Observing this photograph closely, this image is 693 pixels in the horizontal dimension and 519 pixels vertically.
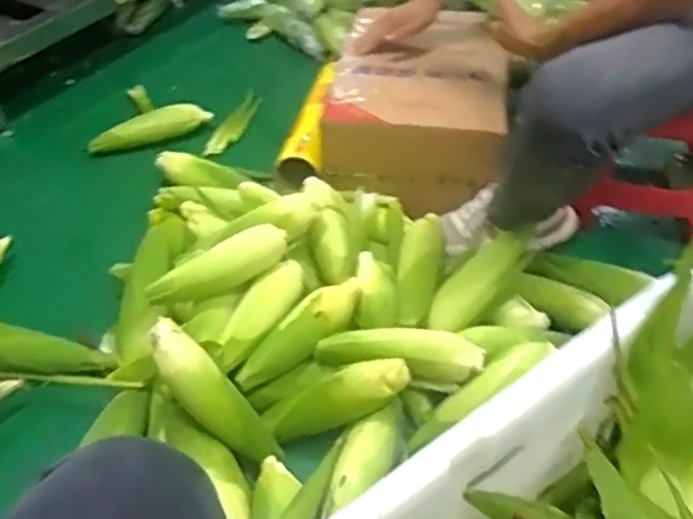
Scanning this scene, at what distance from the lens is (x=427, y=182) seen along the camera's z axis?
4.043 feet

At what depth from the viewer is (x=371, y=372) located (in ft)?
3.016

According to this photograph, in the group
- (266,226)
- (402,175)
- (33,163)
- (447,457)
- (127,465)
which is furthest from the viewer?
(33,163)

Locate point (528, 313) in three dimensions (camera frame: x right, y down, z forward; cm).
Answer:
(26.7, 8.0, 104.3)

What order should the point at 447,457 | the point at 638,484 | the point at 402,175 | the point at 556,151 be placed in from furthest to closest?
the point at 402,175
the point at 556,151
the point at 638,484
the point at 447,457

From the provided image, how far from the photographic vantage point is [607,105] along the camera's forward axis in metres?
0.745

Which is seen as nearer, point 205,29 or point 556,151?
point 556,151

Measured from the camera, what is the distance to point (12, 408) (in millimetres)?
1044

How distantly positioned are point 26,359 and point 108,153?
23.77 inches

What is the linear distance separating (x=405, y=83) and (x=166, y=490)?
3.241 ft

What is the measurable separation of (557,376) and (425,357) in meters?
0.355

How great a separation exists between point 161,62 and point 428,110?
2.723 feet

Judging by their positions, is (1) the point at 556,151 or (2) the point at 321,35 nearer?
(1) the point at 556,151

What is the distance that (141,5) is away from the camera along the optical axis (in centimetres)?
189.2

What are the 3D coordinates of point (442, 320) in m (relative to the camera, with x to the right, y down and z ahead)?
(0.140, 0.089, 1.034)

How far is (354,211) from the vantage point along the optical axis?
121.4 centimetres

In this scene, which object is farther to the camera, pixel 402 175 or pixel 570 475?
pixel 402 175

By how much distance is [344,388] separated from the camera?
92.2 cm

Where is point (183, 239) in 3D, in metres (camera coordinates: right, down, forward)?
(-0.260, -0.032, 1.137)

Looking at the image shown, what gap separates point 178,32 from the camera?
1.855 meters

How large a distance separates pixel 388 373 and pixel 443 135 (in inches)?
18.26

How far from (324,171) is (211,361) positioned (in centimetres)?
48.6

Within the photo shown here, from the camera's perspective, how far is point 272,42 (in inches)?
72.71
